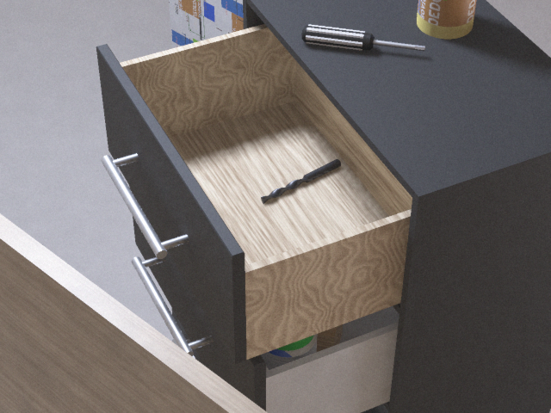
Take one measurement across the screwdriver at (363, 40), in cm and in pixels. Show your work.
True size ≈ 12.4 cm
Opposite edges: (302, 33), (424, 48)
Size in pixels = √((424 - 302)² + (48 - 33)²) = 123 px
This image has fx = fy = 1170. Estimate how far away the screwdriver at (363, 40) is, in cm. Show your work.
Distance = focal length · true size / size in pixels = 1170 · 12.4 / 123 = 118.0 cm
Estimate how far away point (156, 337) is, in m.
0.951
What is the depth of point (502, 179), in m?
1.066
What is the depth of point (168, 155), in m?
1.085
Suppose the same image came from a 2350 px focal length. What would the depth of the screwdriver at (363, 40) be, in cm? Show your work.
Distance = focal length · true size / size in pixels = 2350 · 12.4 / 123 = 236.9 cm
